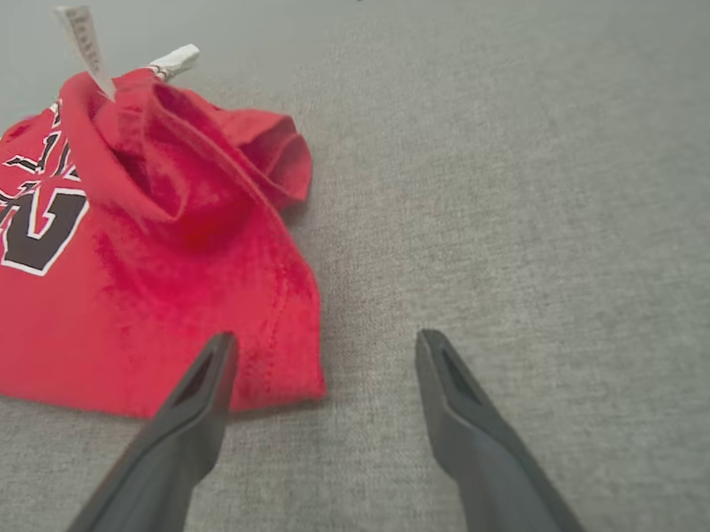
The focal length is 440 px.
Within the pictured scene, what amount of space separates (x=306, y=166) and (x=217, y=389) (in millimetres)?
105

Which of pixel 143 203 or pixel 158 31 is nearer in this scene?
pixel 143 203

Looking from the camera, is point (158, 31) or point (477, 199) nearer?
point (477, 199)

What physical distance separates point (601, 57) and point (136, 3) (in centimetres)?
59.0

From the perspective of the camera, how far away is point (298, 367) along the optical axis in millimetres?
112

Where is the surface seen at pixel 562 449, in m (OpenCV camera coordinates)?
(0.041, 0.036, 0.088)

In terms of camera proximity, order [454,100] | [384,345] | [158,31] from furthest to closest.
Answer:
[158,31] → [454,100] → [384,345]

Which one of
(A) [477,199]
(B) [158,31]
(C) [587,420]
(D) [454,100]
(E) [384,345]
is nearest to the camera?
(C) [587,420]

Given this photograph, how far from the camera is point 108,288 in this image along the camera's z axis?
0.151 meters

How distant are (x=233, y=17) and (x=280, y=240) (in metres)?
0.551

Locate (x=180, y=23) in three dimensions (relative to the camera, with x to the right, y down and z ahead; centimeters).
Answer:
(-22.5, -31.1, 57.7)

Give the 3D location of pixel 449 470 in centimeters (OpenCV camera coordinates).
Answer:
(1.7, 3.8, 8.0)

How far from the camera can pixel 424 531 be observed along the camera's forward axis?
8.6 centimetres

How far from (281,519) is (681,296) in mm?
101

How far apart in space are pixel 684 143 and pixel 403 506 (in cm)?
12.1

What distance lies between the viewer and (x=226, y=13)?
1.870 ft

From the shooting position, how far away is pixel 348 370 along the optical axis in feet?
0.376

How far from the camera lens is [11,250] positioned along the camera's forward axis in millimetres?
180

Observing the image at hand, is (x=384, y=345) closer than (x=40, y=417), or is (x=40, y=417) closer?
(x=384, y=345)

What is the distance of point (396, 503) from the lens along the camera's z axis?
91 mm

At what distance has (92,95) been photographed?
16.6 cm

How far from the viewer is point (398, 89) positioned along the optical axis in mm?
197

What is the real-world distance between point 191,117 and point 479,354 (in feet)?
0.381
